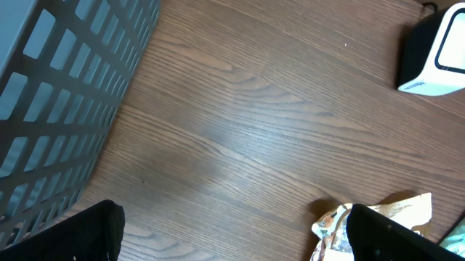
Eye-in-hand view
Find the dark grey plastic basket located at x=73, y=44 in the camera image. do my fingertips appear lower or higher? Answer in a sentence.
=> The fingertips are lower in the camera image.
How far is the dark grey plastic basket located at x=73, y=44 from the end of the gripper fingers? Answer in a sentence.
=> The straight-line distance between the gripper tips and the dark grey plastic basket located at x=73, y=44 is 15.9 centimetres.
